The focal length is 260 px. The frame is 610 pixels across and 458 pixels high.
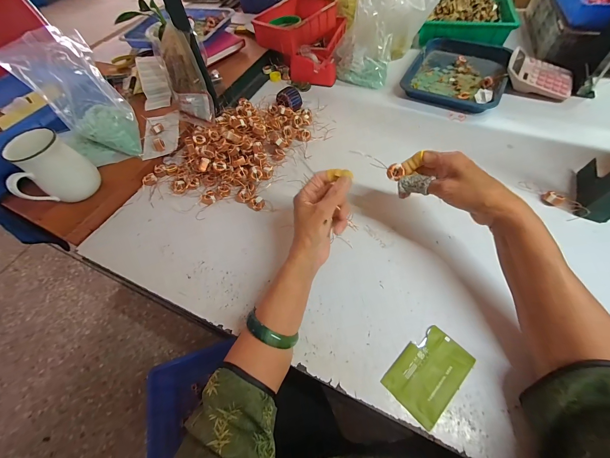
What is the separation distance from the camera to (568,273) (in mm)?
267

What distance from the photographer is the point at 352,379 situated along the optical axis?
12.63 inches

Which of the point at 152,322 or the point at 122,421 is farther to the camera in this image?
the point at 152,322

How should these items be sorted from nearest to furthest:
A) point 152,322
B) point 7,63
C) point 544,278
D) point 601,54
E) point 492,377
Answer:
point 544,278 < point 492,377 < point 7,63 < point 601,54 < point 152,322

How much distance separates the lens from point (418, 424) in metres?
0.293

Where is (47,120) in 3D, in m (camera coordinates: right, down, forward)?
(-0.553, -0.233, 0.558)

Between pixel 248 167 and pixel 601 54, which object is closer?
pixel 248 167

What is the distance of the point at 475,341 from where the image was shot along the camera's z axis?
33.5 cm

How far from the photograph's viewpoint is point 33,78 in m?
0.477

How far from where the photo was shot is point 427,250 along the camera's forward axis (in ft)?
1.349

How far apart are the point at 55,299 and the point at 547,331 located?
1.797 meters

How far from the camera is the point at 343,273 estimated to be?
396 mm

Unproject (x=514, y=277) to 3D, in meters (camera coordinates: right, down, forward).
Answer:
(0.239, 0.056, 0.298)

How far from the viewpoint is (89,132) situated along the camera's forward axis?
1.633 ft

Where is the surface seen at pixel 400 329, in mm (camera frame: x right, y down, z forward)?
(128, 135, 348)

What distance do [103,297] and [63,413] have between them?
1.478ft

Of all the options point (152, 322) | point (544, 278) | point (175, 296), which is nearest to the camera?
point (544, 278)

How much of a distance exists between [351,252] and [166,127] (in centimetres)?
49.8

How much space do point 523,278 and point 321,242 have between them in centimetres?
22.7

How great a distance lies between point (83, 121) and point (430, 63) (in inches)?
32.88

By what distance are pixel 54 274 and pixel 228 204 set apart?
151.3cm

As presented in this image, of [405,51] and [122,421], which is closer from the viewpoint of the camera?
[405,51]

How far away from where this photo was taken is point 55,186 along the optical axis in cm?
43.6
